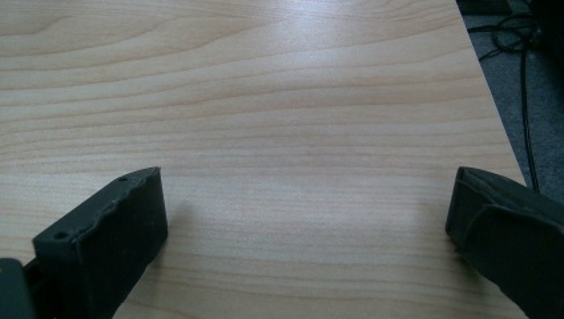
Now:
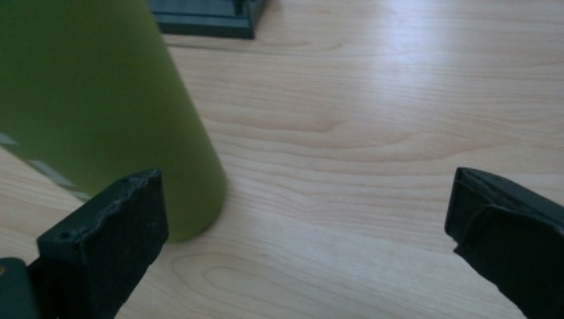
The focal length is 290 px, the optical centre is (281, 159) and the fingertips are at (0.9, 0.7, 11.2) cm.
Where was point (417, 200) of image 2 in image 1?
[149, 108]
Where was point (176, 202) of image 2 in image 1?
out of view
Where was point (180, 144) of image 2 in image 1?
out of view
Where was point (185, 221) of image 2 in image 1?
out of view
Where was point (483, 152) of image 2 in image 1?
[255, 33]
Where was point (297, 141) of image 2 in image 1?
out of view
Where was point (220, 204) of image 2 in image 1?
out of view
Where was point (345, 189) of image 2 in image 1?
[44, 110]
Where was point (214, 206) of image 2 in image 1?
out of view
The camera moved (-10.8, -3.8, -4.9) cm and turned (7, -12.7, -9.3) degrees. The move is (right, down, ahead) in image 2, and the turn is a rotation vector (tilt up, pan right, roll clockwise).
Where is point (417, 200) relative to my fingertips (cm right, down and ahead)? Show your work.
In image 1: (149, 108)
Lens distortion: small
Without the rotation = (149, 108) rotated by (-7, 12.7, 9.3) degrees = (228, 132)
Shift in x = 228 - 417 = -189 px
Pixels from centre = 228 - 281 = -53 px
Depth = (focal length * move right - pixels from centre * move ahead) / shift = (290 * (-10.8) - (-53) * (-4.9)) / (-189) = (-3132 - 259.7) / (-189) = -3391.7 / (-189) = 17.9 cm
Right of the camera = (x - centre x) * depth / focal length = (417 - 281) * 17.9 / 290 = 8.4 cm
Down from the camera = (y - centre y) * depth / focal length = (200 - 159) * 17.9 / 290 = 2.5 cm
From the fingertips = (right, down, depth) - fingertips = (8.4, 2.5, 17.9) - (0.9, 0.7, 11.2) = (7.5, 1.8, 6.7) cm
Between the fingers? no
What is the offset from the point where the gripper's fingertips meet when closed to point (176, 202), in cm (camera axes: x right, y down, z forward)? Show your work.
In image 1: out of view, so can't triangulate
Estimated depth: about 14.3 cm
Right of the camera = (x - centre x) * depth / focal length = (176 - 281) * 14.3 / 290 = -5.2 cm
Down from the camera = (y - centre y) * depth / focal length = (202 - 159) * 14.3 / 290 = 2.1 cm
From the fingertips = (right, down, depth) - fingertips = (-5.2, 2.1, 14.3) - (0.9, 0.7, 11.2) = (-6.1, 1.4, 3.1) cm
Between the fingers? no
